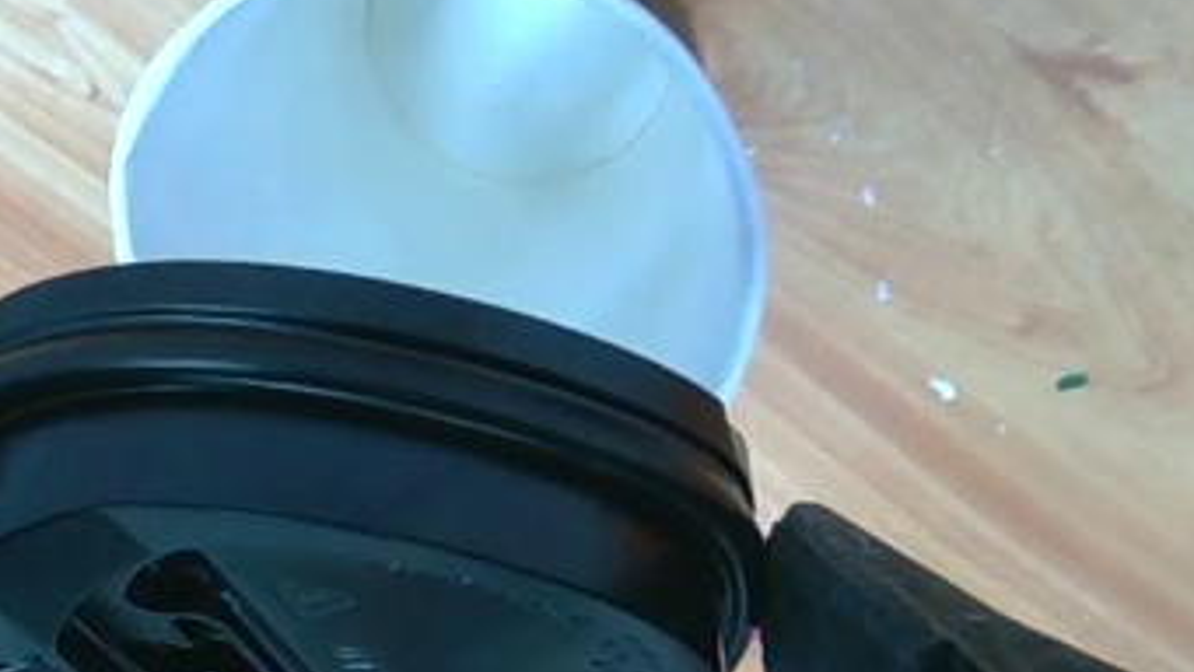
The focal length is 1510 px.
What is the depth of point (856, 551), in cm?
11.9
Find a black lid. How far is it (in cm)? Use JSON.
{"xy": [348, 544], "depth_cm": 11.7}
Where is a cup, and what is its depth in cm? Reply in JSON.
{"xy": [421, 117], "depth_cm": 30.6}
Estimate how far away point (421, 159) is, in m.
0.31
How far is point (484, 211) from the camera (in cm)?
30.7
